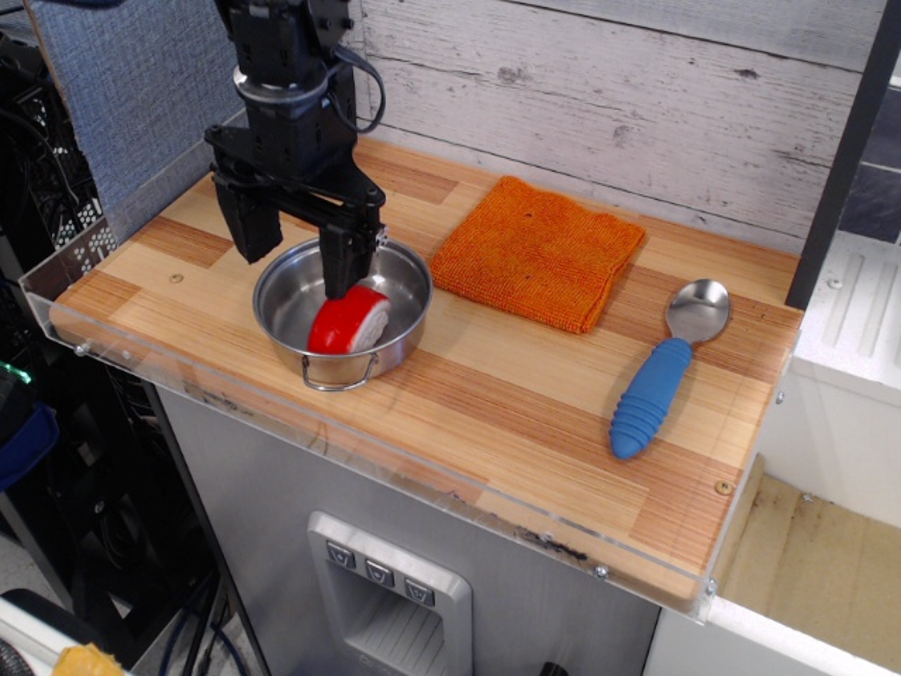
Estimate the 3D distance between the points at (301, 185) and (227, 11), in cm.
7.8
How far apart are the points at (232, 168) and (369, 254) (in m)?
0.078
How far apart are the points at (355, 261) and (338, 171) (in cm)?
5.1
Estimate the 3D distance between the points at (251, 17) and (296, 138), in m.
0.054
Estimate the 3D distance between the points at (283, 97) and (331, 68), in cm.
3.3
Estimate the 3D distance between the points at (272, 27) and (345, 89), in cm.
5.5
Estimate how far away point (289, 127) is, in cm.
36.8
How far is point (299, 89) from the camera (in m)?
0.358
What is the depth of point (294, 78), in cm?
35.4
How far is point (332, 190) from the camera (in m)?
0.385
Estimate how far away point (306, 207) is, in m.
0.406
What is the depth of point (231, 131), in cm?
41.5
